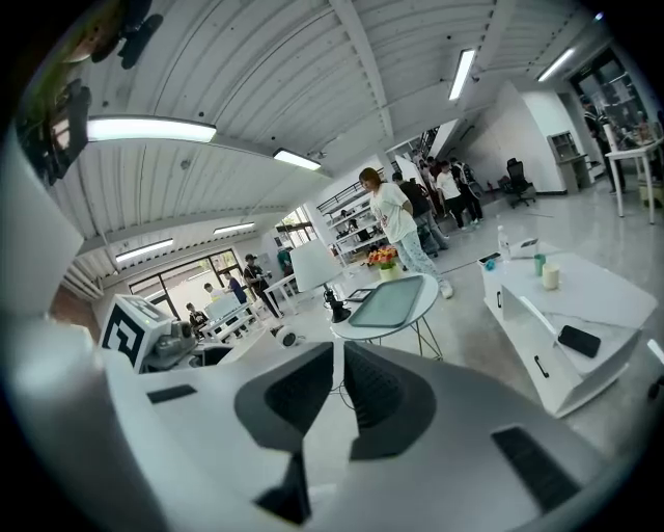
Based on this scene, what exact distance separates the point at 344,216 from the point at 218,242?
4117 mm

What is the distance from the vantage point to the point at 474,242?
2.115 meters

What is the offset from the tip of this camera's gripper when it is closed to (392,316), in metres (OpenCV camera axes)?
(0.196, 0.124, 0.393)

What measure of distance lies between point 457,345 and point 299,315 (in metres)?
2.713

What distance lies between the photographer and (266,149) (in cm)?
201.0

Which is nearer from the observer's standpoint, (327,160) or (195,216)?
(195,216)

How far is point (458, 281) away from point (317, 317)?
2.107 meters

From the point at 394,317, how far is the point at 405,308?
56 millimetres

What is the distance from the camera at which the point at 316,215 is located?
15.542ft

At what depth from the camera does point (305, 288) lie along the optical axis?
0.595 metres

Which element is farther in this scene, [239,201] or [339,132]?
[239,201]

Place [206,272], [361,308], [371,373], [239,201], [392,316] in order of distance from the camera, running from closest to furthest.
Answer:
1. [371,373]
2. [392,316]
3. [361,308]
4. [239,201]
5. [206,272]

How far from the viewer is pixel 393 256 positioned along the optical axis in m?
0.737

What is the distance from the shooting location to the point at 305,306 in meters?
3.401

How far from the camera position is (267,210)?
422.9 cm

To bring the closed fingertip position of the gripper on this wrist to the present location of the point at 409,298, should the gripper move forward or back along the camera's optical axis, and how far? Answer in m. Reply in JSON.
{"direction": "forward", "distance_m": 0.446}

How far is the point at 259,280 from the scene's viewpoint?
328.3 cm

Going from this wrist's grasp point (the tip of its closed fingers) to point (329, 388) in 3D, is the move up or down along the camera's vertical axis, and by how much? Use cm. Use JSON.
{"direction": "down", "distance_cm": 3.5}

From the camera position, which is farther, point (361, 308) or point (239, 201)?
point (239, 201)

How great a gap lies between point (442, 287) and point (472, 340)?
2.269ft

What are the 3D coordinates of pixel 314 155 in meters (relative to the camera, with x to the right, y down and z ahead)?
(-0.429, -2.140, 2.720)

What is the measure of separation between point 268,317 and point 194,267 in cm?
277.6

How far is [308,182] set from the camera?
12.997 feet

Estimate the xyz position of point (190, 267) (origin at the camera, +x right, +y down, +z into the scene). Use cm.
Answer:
(-429.7, 10.6, 362.9)

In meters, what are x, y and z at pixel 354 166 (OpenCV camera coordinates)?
(0.465, -2.557, 3.735)

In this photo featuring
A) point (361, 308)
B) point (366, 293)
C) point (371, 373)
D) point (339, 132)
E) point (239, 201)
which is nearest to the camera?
point (371, 373)

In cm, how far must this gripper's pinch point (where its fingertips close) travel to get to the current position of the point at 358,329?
46.1
